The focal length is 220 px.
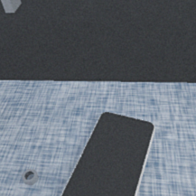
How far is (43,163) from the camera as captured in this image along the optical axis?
0.842ft

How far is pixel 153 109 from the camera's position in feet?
1.02

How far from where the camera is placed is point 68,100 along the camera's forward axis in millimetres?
334

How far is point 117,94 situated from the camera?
1.109 feet

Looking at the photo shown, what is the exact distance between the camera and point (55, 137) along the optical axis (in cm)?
28.4
